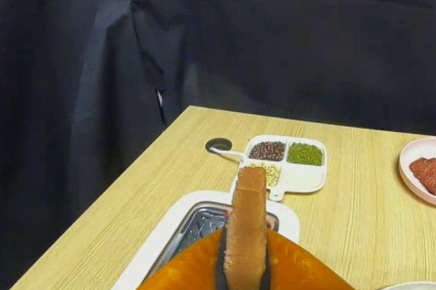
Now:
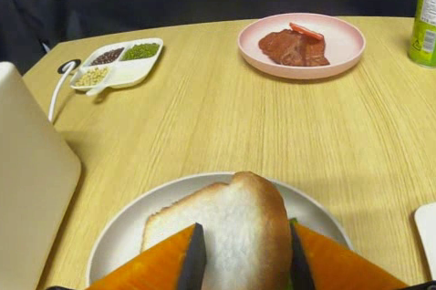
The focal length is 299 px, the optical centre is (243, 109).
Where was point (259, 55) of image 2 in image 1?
[414, 180]
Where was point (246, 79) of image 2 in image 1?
[405, 201]
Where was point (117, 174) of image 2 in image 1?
hidden
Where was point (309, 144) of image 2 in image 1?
out of view
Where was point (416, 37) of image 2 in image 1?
out of view
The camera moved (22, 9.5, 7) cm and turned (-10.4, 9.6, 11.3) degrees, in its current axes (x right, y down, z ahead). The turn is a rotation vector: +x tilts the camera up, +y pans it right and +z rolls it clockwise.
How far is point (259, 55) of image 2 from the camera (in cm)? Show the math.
In image 1: (414, 180)
Lens distortion: too large to triangulate
Estimated depth ≈ 47.5 cm
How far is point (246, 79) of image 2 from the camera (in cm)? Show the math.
In image 1: (405, 201)
Lens distortion: too large to triangulate
Estimated depth ≈ 43.6 cm
